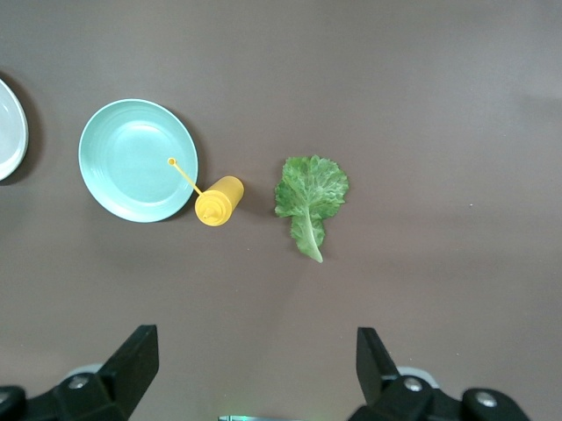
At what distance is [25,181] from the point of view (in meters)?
0.59

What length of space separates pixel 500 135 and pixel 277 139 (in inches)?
13.73

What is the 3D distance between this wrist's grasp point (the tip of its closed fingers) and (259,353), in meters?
0.52

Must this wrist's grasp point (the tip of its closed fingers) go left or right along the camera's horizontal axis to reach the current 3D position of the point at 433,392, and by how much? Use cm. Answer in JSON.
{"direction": "right", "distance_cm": 5.6}

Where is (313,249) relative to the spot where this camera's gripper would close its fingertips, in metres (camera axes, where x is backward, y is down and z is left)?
(-0.390, 0.001, -0.059)

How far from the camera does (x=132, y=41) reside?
528 mm

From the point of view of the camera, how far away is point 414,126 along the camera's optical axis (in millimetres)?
532

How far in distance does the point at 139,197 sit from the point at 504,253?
627mm

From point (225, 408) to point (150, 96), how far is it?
0.60m

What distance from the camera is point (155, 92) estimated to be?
1.783ft

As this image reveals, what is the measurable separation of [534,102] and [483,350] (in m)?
0.43

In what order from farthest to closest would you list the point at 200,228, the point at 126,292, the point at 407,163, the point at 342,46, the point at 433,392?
the point at 126,292, the point at 200,228, the point at 407,163, the point at 342,46, the point at 433,392

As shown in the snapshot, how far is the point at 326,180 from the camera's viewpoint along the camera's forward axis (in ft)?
1.80

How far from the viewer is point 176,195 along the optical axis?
567 mm

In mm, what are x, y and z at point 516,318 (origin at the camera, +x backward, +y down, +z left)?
(-596, 190, -414)

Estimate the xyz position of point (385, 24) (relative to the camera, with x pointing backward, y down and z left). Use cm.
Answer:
(-50.1, -27.8, -15.1)

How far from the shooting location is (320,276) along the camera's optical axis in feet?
1.97

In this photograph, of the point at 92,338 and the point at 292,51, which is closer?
the point at 292,51

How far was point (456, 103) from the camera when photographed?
0.52m

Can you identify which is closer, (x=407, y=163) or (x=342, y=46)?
(x=342, y=46)

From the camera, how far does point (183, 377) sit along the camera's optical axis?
26.23 inches

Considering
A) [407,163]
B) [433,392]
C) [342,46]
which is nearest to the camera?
[433,392]

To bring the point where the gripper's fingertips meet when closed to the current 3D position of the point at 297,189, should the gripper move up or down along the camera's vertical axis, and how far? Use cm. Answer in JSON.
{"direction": "up", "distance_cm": 9.5}

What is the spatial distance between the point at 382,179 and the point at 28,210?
623 mm

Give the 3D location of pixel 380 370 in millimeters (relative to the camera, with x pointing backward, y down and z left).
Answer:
(-114, 54, -33)

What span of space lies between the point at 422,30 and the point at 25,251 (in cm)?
77.5

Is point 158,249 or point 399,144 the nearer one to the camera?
point 399,144
